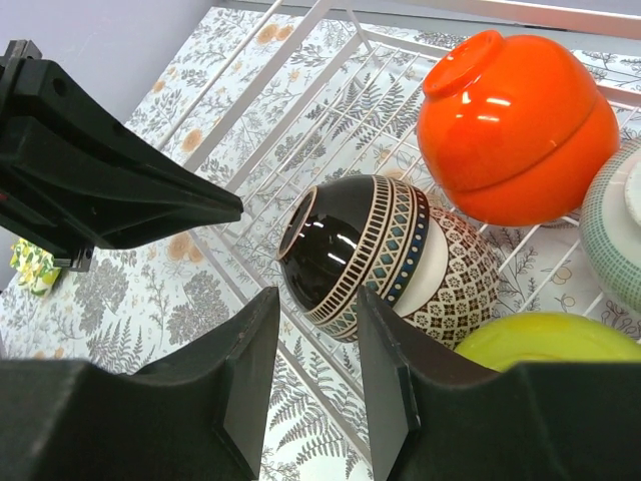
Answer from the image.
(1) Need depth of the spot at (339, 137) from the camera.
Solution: About 43.7 cm from the camera.
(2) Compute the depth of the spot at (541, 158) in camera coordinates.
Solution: The depth is 22.0 cm.
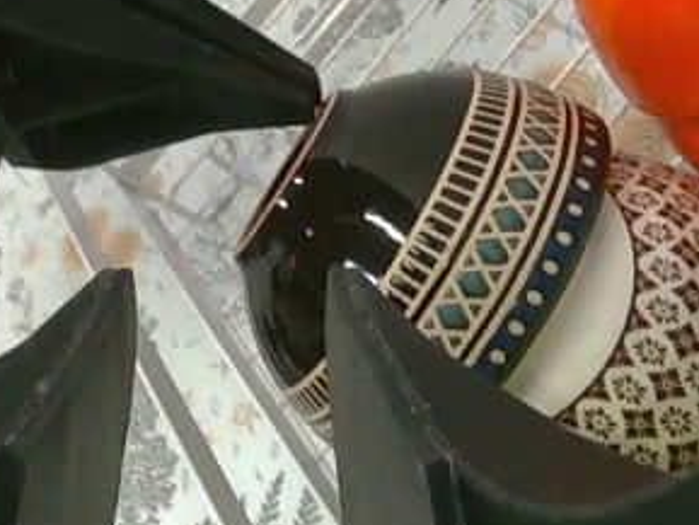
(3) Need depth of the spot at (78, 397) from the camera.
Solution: About 9.6 cm from the camera.
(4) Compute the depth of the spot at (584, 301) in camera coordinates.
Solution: The depth is 21.4 cm.
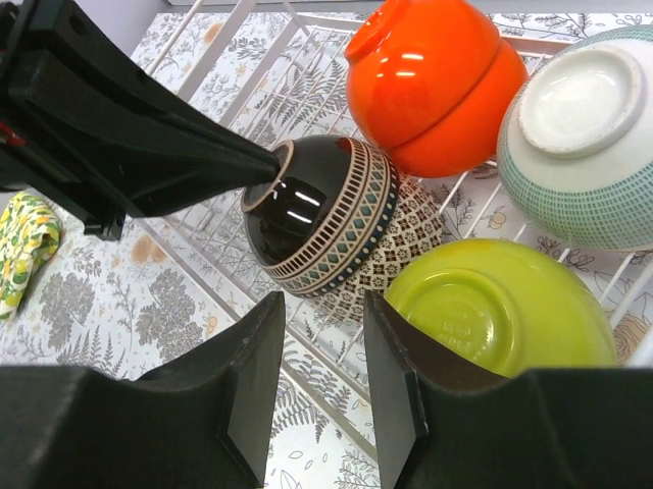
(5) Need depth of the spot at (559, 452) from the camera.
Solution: About 3.0 cm from the camera.
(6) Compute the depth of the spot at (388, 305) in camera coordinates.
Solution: The depth is 12.5 cm.
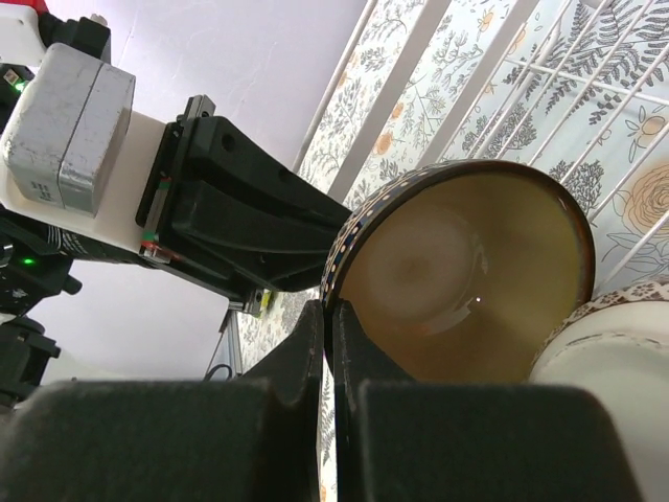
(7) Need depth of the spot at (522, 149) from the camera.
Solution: About 29.2 cm from the camera.
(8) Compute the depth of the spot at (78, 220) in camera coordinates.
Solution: The depth is 15.0 cm.
